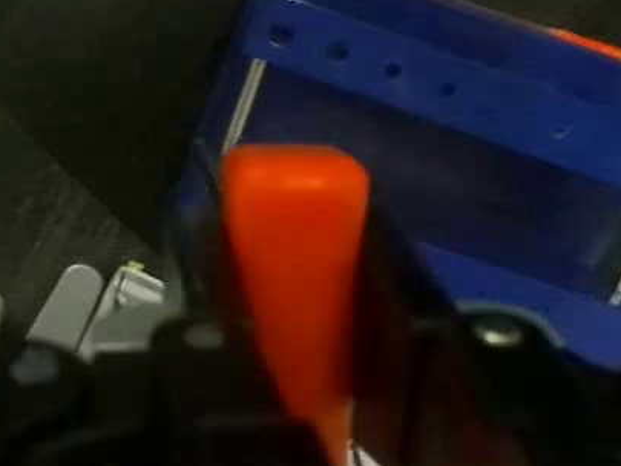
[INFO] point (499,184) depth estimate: 49.8 cm
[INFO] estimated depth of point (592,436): 10.9 cm
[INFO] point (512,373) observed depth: 12.2 cm
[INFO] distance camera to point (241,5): 48.9 cm
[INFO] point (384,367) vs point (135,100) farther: point (135,100)
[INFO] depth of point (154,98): 50.1 cm
